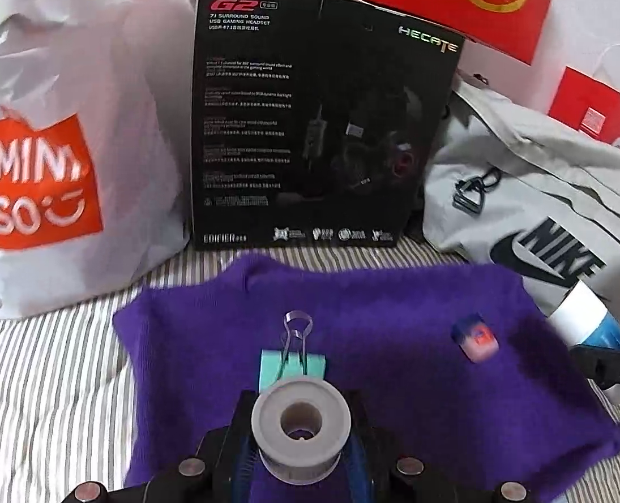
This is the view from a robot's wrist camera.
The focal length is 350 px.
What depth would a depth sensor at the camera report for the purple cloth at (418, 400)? 22.0 cm
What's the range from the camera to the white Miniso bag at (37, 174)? 14.8 cm
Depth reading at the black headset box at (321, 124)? 26.5 cm
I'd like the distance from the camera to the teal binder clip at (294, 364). 21.0 cm
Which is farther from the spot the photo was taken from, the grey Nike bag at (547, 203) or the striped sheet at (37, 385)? the grey Nike bag
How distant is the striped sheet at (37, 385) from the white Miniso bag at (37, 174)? 15.0 cm
